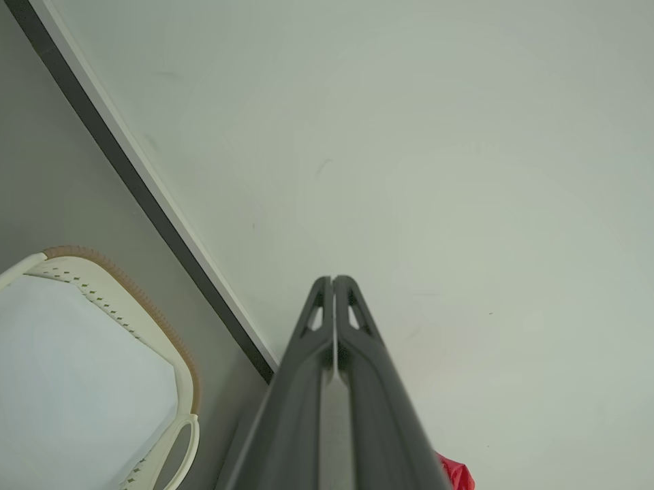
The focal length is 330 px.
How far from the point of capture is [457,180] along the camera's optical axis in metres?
0.559

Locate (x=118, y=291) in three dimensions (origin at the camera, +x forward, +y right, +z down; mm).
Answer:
(415, -265, 59)

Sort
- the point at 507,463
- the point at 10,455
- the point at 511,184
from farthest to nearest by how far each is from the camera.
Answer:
1. the point at 507,463
2. the point at 511,184
3. the point at 10,455

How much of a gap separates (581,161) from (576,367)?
1.672 ft

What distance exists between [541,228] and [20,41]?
0.901m

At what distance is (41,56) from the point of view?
517 mm

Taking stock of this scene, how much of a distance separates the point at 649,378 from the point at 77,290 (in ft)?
3.772

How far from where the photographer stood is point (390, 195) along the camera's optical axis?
0.587m

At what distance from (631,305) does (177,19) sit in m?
0.950

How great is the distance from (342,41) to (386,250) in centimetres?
35.7

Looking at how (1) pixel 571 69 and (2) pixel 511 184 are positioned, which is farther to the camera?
(2) pixel 511 184

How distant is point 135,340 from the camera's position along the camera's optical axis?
0.457 meters

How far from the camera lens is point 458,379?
0.818 meters

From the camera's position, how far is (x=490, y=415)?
88.3cm

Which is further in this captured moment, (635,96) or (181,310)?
(181,310)

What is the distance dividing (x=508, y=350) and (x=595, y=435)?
1.503 feet

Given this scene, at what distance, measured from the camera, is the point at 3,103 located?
0.453m

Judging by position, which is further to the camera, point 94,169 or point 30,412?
point 94,169

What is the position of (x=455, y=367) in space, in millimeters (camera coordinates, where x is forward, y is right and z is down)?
(798, 315, 301)

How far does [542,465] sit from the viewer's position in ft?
3.250

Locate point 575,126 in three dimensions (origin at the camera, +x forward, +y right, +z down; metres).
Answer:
(0.494, 0.371, -0.177)

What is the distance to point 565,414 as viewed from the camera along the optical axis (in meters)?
0.843

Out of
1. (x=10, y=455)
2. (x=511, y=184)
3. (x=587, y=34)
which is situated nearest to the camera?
(x=10, y=455)
